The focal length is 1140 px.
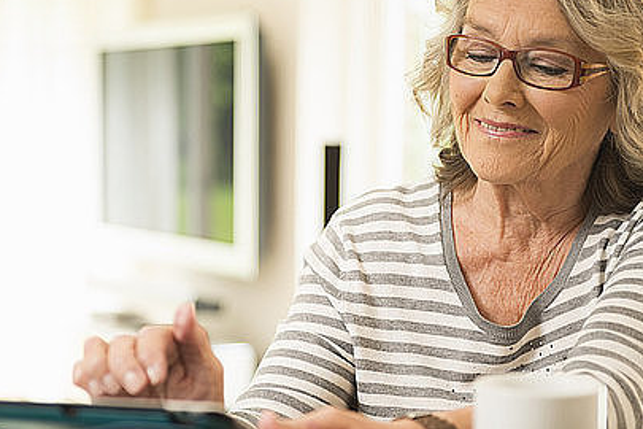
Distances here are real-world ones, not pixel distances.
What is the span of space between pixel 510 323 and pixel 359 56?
2.77 metres

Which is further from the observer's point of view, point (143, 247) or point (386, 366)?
point (143, 247)

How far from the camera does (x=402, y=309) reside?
4.66 feet

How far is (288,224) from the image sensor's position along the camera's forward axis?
4.17 metres

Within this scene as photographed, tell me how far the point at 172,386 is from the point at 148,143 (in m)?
3.75

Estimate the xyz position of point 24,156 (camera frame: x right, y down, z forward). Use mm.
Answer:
(-1357, -264, 5220)

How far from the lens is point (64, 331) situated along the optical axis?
527 cm

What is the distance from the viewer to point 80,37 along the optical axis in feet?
17.3

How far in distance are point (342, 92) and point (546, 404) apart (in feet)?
11.1

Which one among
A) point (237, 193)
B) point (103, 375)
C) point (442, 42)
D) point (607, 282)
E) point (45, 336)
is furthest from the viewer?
point (45, 336)

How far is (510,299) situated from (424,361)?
0.13 metres

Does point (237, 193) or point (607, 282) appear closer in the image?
point (607, 282)

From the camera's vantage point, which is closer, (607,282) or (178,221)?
(607,282)

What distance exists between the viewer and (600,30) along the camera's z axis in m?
1.36

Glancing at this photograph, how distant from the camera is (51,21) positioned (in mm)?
5223

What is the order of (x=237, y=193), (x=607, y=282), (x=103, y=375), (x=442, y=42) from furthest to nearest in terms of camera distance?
(x=237, y=193) > (x=442, y=42) > (x=607, y=282) > (x=103, y=375)

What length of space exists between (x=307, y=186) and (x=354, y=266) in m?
2.59

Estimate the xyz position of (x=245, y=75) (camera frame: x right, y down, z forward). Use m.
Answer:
(-0.27, -0.49, 4.07)

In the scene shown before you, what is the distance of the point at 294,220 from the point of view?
13.5 feet

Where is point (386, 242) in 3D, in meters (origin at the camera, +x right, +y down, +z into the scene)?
(0.08, 0.04, 1.48)

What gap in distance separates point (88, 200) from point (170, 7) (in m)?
0.99

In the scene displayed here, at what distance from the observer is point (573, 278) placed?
1351mm

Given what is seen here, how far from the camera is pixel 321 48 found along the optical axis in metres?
4.03
